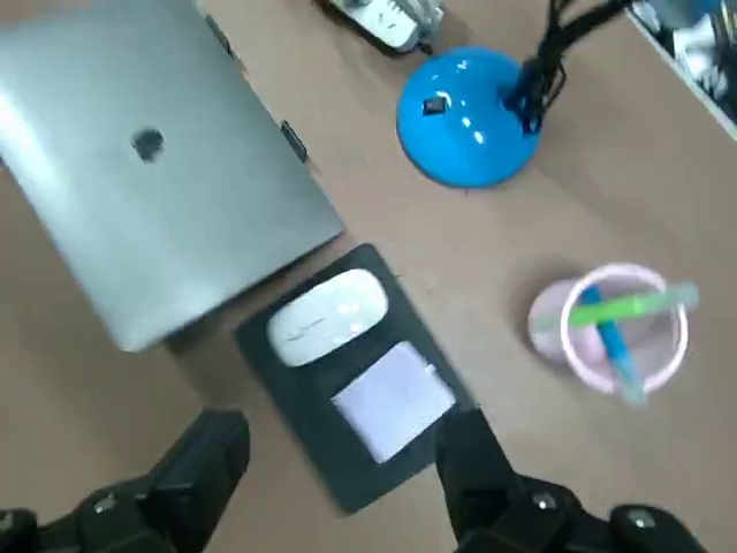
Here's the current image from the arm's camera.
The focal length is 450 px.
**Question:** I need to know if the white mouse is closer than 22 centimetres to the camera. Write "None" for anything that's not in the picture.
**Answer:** No.

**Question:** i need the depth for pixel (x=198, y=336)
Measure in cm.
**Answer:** 42.2 centimetres.

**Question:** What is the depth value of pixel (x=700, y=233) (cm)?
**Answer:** 41.0 centimetres.

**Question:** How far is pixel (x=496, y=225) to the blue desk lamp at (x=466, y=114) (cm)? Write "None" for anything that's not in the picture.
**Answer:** 10.8 centimetres.

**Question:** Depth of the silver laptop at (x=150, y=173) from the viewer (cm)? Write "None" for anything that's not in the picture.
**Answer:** 37.2 centimetres.

